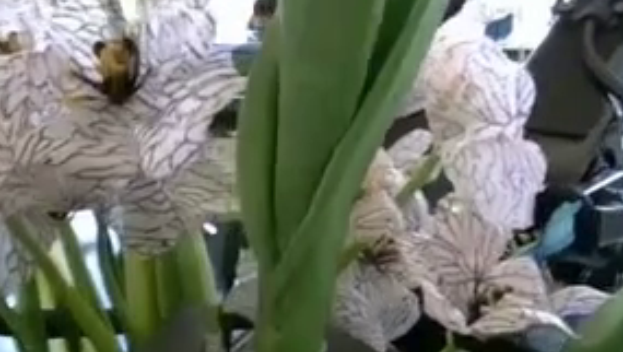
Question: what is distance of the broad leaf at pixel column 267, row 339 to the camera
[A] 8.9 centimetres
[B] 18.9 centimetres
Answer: [A]

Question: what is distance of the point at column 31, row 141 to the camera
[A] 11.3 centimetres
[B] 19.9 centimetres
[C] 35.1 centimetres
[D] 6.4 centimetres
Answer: [A]

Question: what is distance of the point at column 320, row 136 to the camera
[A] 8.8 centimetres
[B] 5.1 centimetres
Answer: [A]

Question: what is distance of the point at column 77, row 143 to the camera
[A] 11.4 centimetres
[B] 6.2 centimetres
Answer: [A]

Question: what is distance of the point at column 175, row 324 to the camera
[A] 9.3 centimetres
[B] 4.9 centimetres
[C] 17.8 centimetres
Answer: [A]

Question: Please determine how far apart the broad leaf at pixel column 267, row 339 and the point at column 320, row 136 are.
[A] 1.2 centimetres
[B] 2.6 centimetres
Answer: [B]

